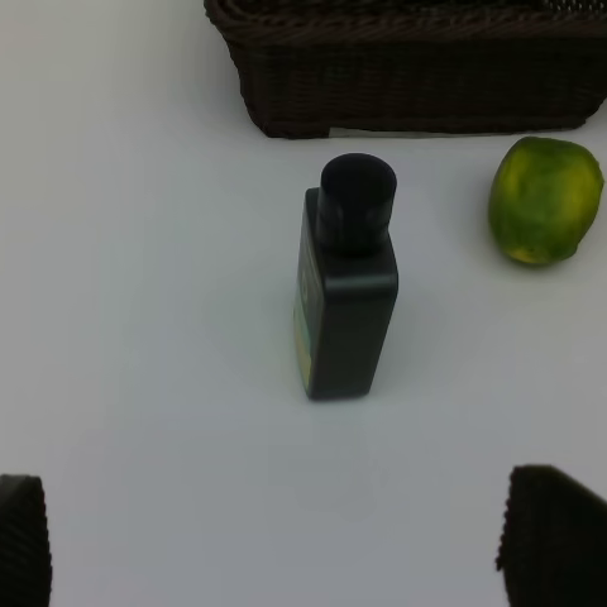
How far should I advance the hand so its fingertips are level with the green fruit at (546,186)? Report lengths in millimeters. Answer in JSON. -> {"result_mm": 324}
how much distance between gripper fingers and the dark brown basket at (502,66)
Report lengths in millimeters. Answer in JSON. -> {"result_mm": 422}
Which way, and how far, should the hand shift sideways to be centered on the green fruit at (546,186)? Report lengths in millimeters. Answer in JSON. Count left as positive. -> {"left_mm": -163}
